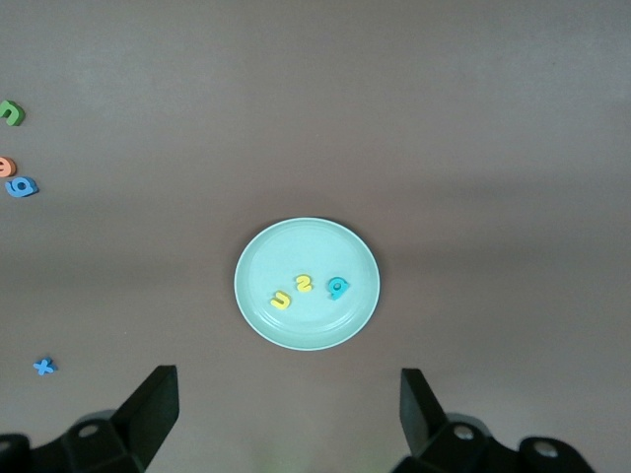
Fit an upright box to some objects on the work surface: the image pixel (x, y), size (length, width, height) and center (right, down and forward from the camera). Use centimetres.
- turquoise plate: [306, 284], [19.4, 19.1, 1.8], [-1.1, 6.8, 53.4] cm

